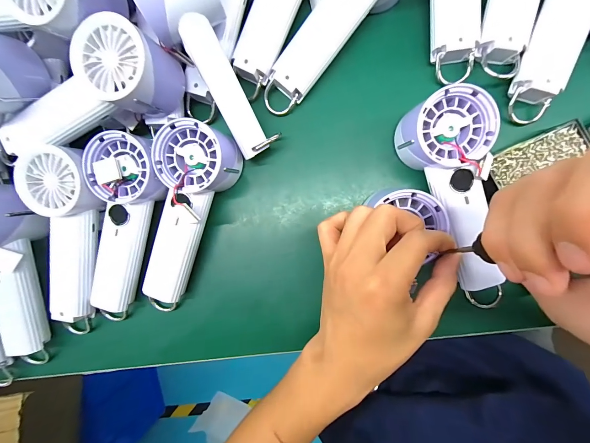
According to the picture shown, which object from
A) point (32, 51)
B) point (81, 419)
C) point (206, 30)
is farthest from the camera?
point (81, 419)

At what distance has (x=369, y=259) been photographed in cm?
18.6

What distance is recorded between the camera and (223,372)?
137.4cm

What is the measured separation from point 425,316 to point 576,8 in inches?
11.96

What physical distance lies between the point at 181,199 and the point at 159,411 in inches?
44.46

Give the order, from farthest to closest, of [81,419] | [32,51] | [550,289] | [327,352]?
[81,419], [32,51], [327,352], [550,289]

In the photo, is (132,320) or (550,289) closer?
(550,289)

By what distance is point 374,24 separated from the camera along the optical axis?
0.28 m

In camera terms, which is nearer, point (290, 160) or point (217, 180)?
point (217, 180)

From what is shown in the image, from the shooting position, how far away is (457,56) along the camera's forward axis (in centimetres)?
27.1

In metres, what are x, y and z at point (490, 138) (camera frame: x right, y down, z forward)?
(0.158, -0.067, 0.223)

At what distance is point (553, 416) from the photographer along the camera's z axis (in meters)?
0.27

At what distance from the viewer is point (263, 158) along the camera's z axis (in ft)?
0.98

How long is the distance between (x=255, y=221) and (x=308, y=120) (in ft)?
0.40

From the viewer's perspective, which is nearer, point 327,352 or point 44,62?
point 327,352

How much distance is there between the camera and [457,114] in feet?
0.76

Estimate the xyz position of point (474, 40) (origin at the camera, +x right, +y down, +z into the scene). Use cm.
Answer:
(16.4, -16.4, 25.2)

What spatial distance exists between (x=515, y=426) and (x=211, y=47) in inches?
18.20

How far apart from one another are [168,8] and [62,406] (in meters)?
0.80

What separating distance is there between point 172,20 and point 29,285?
0.30 metres

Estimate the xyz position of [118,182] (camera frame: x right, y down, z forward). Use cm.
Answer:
(-16.4, -3.6, 25.8)

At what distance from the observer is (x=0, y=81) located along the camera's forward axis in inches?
8.81

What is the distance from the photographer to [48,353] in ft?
1.00
